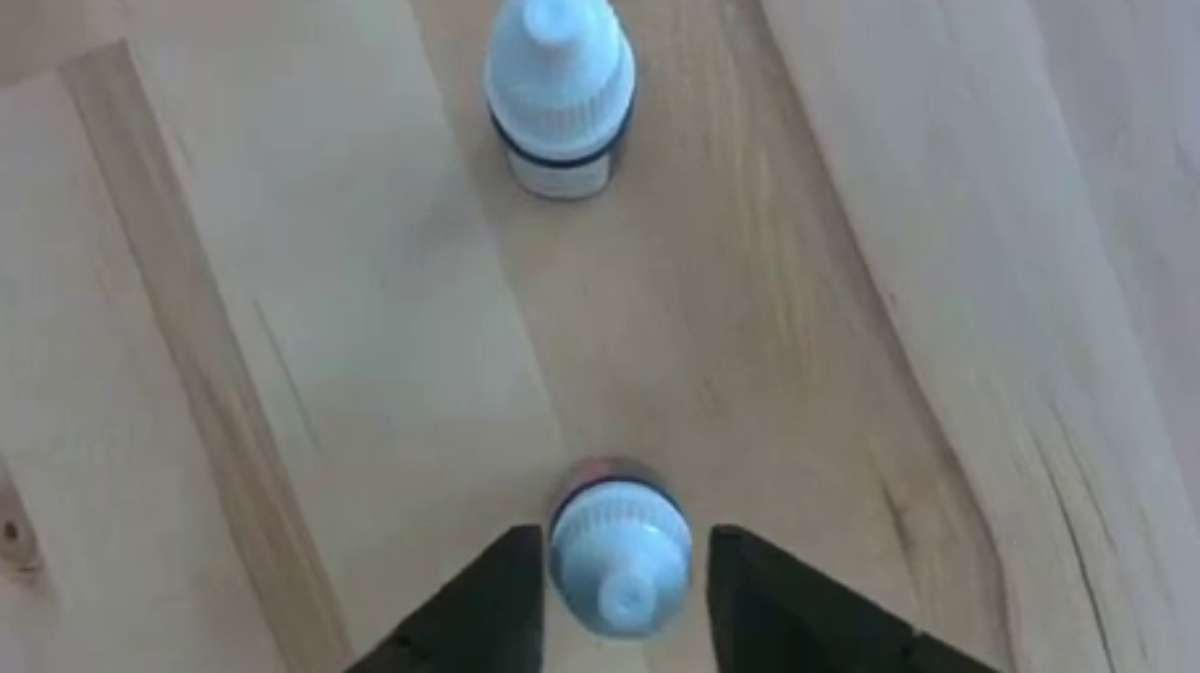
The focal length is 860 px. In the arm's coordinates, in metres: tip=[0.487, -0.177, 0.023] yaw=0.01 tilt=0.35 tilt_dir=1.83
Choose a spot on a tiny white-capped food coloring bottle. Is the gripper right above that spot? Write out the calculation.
Tiny white-capped food coloring bottle: at (619, 559)
Spot straight below the gripper: (644, 579)
Error right in the picture ~ -0.003 m
Error up in the picture ~ 0.004 m
Picture right, in the arm's axes = (cos(yaw), sin(yaw)) = (cos(0.01), sin(0.01)) = (1.000, 0.010)
Picture up, in the arm's axes = (-sin(yaw), cos(yaw)) = (-0.010, 1.000)
Move = error right * picture right + error up * picture up = -0.003 * (1.000, 0.010) + 0.004 * (-0.010, 1.000) = (-0.003, 0.004) m
Goal = tip + move = (0.487, -0.177) + (-0.003, 0.004) = (0.484, -0.173) m
Distance to move = sqrt((-0.003)**2 + 0.004**2) = 0.005 m
Lined up (within 0.02 m)? 0.005 < 0.02, so yes
